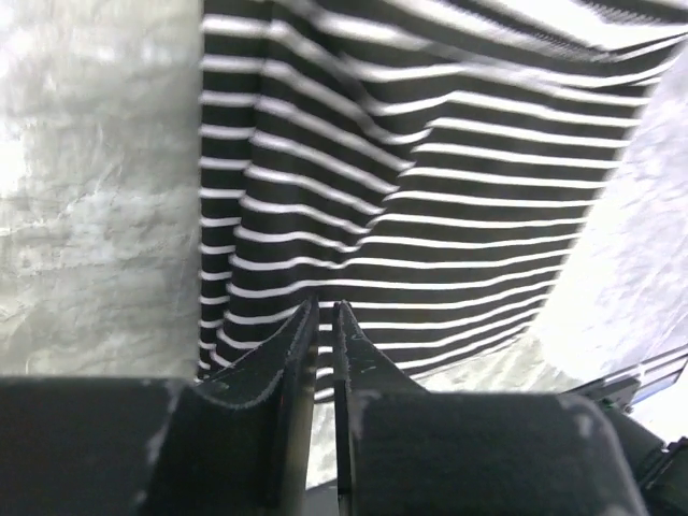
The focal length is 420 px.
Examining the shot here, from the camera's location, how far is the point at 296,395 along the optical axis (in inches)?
3.24

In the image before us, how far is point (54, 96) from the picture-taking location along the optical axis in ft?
0.347

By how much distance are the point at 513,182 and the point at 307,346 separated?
0.489 feet

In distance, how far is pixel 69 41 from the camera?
0.338 feet

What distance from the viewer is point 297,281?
0.165 m

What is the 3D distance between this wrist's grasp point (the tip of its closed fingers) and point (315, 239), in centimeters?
2.9

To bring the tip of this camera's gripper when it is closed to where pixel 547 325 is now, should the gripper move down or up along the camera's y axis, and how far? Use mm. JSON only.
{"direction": "down", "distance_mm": 30}

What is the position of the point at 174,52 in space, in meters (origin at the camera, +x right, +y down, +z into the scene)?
(-0.046, -0.058, 0.116)

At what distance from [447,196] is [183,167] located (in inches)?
4.49

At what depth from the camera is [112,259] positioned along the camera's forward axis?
130 millimetres

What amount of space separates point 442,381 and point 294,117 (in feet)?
0.636

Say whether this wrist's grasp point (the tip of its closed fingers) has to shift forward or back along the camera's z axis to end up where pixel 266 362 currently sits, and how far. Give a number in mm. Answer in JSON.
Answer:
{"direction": "back", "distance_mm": 60}

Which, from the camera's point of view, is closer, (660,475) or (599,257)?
(599,257)

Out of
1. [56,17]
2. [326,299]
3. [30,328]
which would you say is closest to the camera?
[56,17]

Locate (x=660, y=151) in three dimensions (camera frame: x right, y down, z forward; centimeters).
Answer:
(22.1, -7.6, 29.0)

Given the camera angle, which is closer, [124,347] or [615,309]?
[124,347]

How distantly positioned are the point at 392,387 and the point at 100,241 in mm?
100

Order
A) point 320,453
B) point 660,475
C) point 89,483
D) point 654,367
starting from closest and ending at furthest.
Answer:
point 89,483
point 320,453
point 660,475
point 654,367

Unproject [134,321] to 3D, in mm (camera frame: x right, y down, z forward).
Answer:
(-71, 21, 142)

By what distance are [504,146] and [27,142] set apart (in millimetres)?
179

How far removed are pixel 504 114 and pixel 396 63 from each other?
0.069 meters

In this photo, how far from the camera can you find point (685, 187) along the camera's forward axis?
1.111 feet

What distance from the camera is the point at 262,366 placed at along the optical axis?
8.7cm

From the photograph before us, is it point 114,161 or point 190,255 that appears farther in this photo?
point 190,255

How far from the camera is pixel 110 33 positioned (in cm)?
10.6

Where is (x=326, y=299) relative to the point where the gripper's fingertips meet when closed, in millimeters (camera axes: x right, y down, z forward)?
(-1, -1, 32)

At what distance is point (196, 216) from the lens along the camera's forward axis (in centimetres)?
13.8
